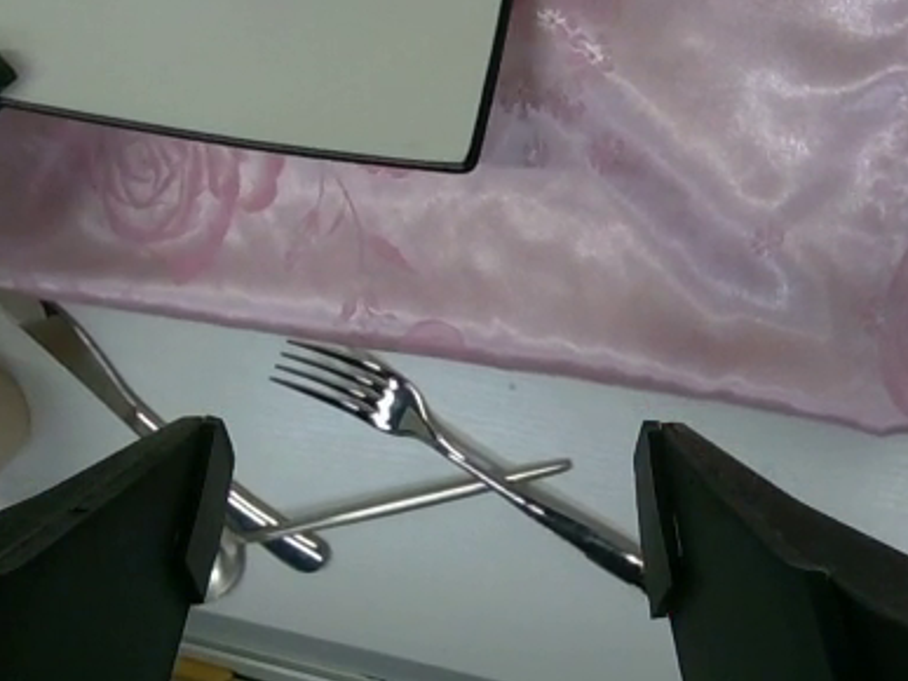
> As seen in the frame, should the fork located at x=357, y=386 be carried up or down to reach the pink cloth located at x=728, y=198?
up
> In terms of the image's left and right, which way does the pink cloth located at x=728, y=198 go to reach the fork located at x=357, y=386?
left
